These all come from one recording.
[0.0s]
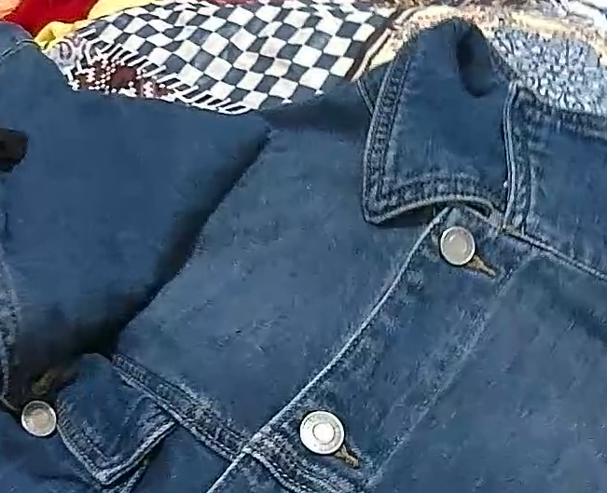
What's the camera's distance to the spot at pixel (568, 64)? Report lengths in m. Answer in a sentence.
The estimated depth of the spot at pixel (568, 64) from the camera is 0.325 m.

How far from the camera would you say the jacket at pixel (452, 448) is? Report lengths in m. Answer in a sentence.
The jacket at pixel (452, 448) lies at roughly 0.197 m from the camera.

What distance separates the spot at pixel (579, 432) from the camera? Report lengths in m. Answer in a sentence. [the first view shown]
Measured from the camera, the spot at pixel (579, 432) is 0.197 m away.

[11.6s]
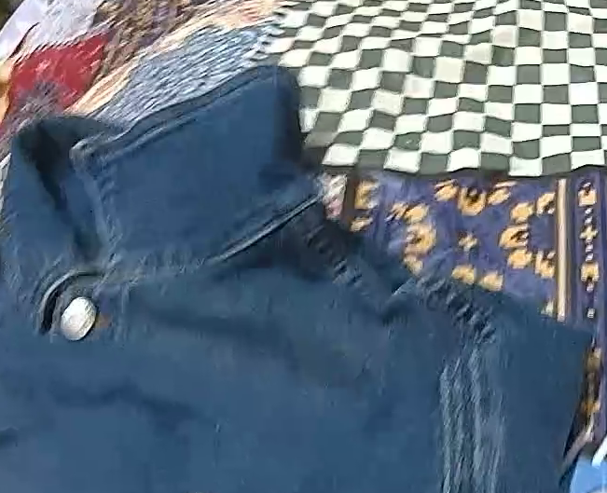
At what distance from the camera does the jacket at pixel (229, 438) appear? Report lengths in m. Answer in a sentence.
The jacket at pixel (229, 438) sits 0.211 m from the camera.

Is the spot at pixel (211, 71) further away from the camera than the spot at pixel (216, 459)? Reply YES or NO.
YES.

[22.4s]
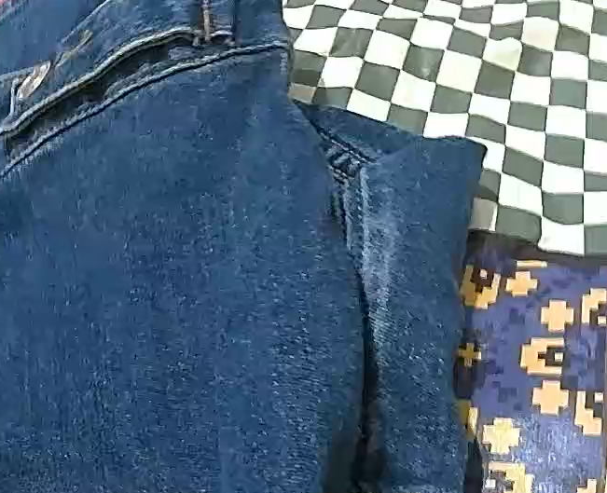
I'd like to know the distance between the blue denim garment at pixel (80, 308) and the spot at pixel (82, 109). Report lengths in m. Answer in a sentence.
The Euclidean distance from the blue denim garment at pixel (80, 308) to the spot at pixel (82, 109) measures 0.059 m.

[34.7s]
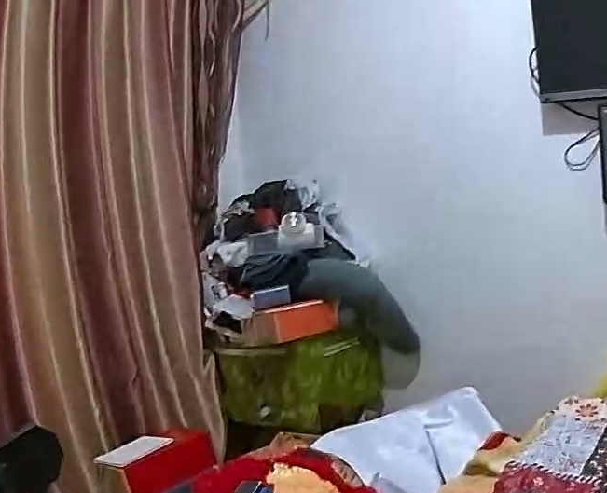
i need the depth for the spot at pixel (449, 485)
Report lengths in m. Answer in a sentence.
The range from the camera to the spot at pixel (449, 485) is 0.832 m.

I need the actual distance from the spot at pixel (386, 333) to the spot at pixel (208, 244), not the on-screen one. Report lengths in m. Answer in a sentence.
Going straight from the spot at pixel (386, 333) to the spot at pixel (208, 244) covers 0.874 m.

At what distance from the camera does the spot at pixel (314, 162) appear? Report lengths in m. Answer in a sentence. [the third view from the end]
The distance between the lens and the spot at pixel (314, 162) is 0.285 m.

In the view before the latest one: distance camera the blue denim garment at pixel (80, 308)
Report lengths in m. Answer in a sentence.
Seen from the camera, the blue denim garment at pixel (80, 308) lies at a depth of 0.143 m.

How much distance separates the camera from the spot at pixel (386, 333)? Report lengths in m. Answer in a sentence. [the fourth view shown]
The range from the camera to the spot at pixel (386, 333) is 1.970 m.

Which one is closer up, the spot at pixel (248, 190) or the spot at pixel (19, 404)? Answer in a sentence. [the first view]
Of the spot at pixel (248, 190) and the spot at pixel (19, 404), the shallower in depth is the spot at pixel (19, 404).

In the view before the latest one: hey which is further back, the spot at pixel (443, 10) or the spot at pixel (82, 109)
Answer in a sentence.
Comparing how far the spot at pixel (443, 10) and the spot at pixel (82, 109) are from the camera, the farther is the spot at pixel (443, 10).

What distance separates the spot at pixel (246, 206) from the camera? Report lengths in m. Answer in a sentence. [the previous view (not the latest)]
The spot at pixel (246, 206) has a depth from the camera of 0.140 m.

